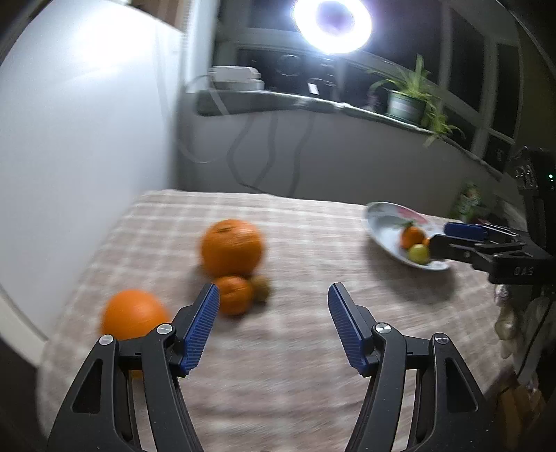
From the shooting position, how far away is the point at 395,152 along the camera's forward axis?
609 mm

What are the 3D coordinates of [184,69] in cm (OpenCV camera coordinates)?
(-25.8, -46.6, 43.9)

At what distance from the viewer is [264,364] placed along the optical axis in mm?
154

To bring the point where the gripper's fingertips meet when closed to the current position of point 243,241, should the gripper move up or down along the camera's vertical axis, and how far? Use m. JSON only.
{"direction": "up", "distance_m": 0.026}

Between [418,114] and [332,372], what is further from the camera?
[418,114]

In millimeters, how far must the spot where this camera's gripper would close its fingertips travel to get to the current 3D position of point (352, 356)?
69

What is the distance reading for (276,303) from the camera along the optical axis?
21.0cm

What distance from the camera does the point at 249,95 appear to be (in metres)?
0.501

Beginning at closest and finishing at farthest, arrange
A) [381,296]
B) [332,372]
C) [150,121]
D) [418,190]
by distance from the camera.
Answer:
[332,372] → [381,296] → [150,121] → [418,190]

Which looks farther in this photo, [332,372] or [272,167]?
[272,167]

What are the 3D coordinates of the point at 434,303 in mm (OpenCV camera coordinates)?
(214, 95, 214)

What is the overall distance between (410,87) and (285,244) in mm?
787

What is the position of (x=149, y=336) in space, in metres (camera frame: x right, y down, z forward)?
(-0.049, 0.041, 0.066)

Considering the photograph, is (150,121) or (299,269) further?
(150,121)

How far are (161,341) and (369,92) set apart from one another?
4.851 feet

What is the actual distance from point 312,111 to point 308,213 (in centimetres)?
35.7

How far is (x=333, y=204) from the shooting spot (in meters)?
0.397

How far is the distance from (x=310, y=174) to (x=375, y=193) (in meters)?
0.259

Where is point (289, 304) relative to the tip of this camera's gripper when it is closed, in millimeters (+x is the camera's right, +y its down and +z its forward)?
(16, 40, 80)

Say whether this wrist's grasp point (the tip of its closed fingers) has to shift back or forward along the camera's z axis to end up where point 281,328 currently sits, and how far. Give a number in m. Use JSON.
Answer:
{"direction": "forward", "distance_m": 0.055}

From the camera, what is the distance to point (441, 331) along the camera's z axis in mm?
177

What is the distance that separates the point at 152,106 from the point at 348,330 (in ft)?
1.701

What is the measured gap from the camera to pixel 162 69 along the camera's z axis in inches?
13.40

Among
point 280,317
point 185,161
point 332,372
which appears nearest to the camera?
point 332,372

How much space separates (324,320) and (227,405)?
0.123m

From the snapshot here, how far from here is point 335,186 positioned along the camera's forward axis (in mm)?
683

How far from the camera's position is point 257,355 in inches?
6.31
